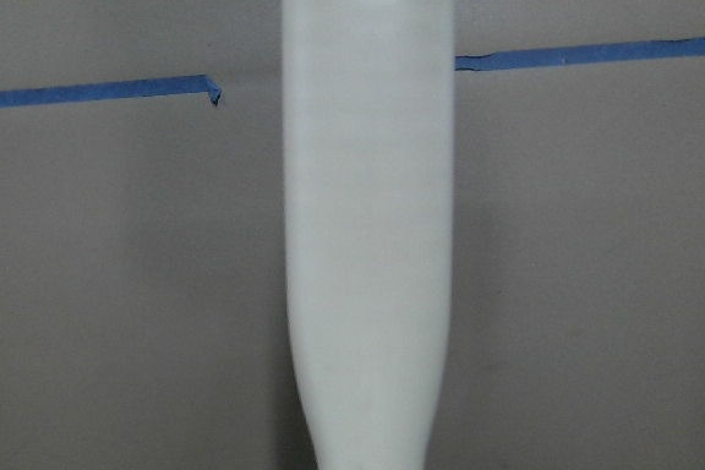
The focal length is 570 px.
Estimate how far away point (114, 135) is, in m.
0.335
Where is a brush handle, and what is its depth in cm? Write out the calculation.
Location: (369, 56)
Endpoints: (288, 286), (449, 286)
Apparent span = 449 − 288 = 161 px
Real span ≈ 3.7 cm
Distance from the camera = focal length × real span / apparent span = 570 × 3.7 / 161 = 13.1 cm
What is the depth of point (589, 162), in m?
0.316
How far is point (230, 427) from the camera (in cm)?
33.4
